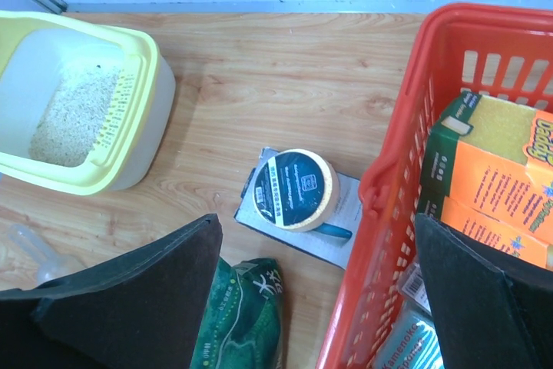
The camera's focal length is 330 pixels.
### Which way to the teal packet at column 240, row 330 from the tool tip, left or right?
Left

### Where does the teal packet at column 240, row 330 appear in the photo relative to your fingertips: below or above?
Below

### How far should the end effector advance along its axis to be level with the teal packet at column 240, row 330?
24 millimetres

